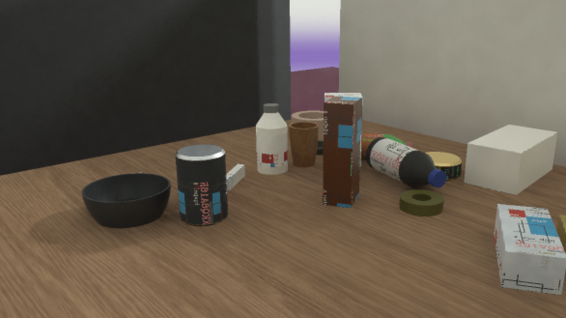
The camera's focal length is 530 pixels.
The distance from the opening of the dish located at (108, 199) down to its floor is 1.5in.
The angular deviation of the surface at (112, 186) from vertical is 12°.
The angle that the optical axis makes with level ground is 17°.
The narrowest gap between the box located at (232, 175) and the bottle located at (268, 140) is 1.3in.
